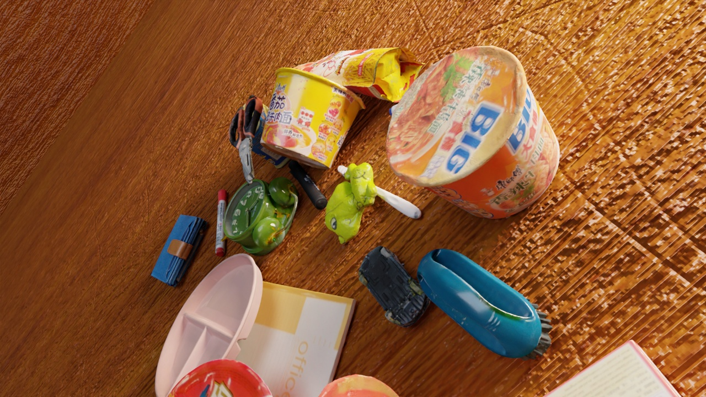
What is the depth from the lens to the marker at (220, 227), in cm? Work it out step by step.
Opposite edges: (222, 189), (220, 257)
Physical size across the line of sight ≈ 12.0 cm
Size in the image = √((222 − 220)² + (257 − 189)²) = 68 px
Focal length ≈ 510 px
Depth = focal length × physical size / size in the image = 510 × 12.0 / 68 = 90.0 cm
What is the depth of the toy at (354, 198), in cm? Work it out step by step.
Opposite edges: (365, 162), (340, 243)
Physical size across the line of sight ≈ 11.0 cm
Size in the image = √((365 − 340)² + (243 − 162)²) = 85 px
Depth = focal length × physical size / size in the image = 510 × 11.0 / 85 = 66.0 cm
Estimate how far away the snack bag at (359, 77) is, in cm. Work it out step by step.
Opposite edges: (295, 66), (403, 94)
Physical size across the line of sight ≈ 16.7 cm
Size in the image = √((403 − 295)² + (94 − 66)²) = 112 px
Depth = focal length × physical size / size in the image = 510 × 16.7 / 112 = 76.0 cm
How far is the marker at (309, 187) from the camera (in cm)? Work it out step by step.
Opposite edges: (289, 161), (324, 208)
Physical size across the line of sight ≈ 8.9 cm
Size in the image = √((324 − 289)² + (208 − 161)²) = 59 px
Depth = focal length × physical size / size in the image = 510 × 8.9 / 59 = 76.9 cm
